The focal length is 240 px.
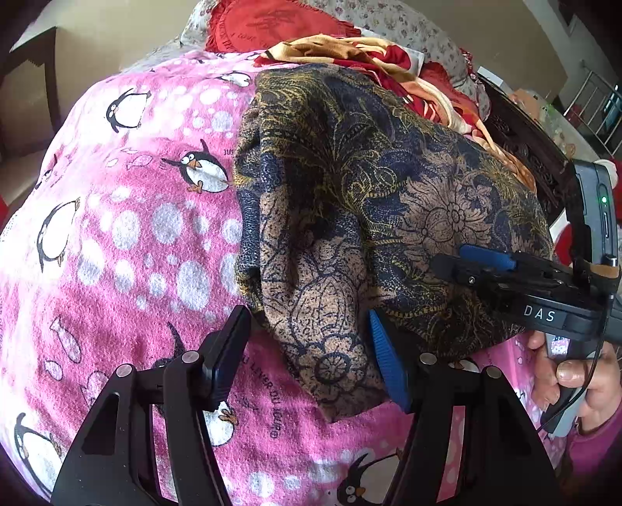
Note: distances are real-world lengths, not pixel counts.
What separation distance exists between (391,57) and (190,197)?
356 mm

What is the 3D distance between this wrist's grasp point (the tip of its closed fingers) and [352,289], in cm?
3.2

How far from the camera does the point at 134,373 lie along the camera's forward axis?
60 millimetres

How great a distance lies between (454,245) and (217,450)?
22.1 centimetres

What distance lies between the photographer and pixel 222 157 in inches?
6.14

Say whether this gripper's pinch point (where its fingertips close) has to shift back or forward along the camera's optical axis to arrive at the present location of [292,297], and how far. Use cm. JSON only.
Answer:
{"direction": "back", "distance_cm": 2.2}

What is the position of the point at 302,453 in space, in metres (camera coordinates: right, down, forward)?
(-0.003, 0.100, 0.090)

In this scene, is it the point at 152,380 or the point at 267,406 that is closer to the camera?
the point at 152,380

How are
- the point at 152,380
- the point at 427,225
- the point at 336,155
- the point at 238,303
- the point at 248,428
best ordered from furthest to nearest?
the point at 427,225 > the point at 336,155 > the point at 238,303 > the point at 248,428 > the point at 152,380

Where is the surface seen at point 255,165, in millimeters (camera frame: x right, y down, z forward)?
(-33, -56, 140)

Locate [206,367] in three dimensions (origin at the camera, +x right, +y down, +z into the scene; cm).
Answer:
(-3.5, 3.9, 7.1)

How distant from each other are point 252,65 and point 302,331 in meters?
0.303

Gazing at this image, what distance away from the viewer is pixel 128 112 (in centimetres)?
14.3

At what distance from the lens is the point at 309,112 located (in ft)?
0.411

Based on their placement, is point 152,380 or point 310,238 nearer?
point 152,380

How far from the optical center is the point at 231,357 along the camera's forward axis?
0.084 metres

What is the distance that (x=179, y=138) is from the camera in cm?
15.0

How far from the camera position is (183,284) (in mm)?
107

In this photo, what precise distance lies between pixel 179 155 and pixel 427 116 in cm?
33.6

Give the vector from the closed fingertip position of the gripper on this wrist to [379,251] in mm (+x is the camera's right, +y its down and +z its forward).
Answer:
(46, -37, 19)

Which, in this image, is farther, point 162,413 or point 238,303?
point 238,303

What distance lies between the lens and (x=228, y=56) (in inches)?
14.76

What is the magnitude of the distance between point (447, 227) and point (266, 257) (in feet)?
0.529

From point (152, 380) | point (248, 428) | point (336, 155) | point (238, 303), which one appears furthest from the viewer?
point (336, 155)

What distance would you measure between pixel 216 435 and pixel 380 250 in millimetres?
141

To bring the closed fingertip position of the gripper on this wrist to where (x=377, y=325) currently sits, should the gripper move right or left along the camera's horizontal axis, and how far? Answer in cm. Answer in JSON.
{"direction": "right", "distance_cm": 3.2}

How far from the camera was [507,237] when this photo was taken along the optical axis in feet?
0.700
